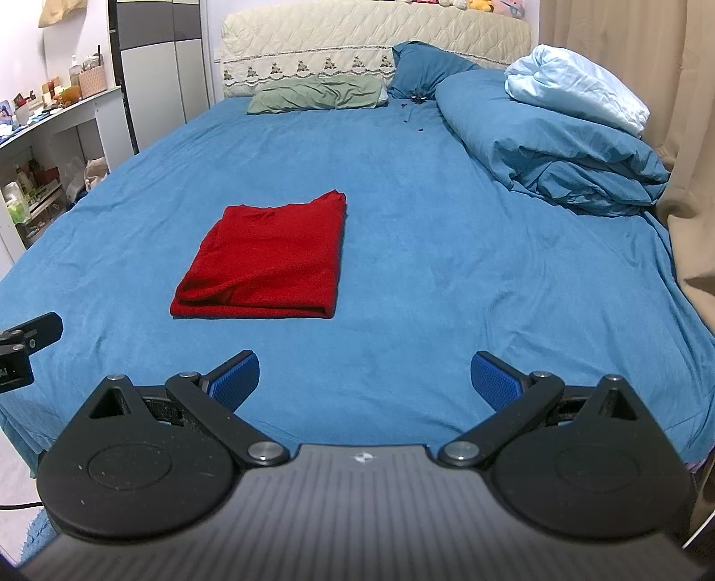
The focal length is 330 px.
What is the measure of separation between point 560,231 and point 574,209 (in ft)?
0.54

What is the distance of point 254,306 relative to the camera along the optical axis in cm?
45.8

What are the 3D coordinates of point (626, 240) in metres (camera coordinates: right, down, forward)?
(0.680, -0.112, 0.659)

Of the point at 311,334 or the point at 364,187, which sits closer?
the point at 311,334

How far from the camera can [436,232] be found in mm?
627

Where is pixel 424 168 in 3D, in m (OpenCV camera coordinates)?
(0.169, -0.317, 0.871)

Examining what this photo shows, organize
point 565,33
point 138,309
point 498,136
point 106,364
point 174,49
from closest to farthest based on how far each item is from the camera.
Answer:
point 106,364
point 138,309
point 498,136
point 565,33
point 174,49

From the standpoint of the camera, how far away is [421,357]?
41.0 cm

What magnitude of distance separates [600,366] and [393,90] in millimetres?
1576

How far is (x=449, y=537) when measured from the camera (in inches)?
1.51

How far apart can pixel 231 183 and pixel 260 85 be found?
117.7cm

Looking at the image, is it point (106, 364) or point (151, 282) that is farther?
point (151, 282)

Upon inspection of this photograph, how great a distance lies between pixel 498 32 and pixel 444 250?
165.8cm

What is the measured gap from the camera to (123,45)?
886 millimetres

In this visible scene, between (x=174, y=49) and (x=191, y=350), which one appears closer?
(x=191, y=350)

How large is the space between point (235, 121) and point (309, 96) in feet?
1.18

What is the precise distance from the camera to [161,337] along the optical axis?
0.42m

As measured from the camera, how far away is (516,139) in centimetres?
67.1

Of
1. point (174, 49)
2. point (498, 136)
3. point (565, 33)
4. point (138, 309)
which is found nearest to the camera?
point (138, 309)

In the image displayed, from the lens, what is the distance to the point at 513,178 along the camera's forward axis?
759 mm

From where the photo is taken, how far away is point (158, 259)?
55.9cm

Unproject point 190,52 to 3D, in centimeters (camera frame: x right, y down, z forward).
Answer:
(-103.1, -138.2, 144.9)

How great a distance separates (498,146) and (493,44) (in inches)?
49.83
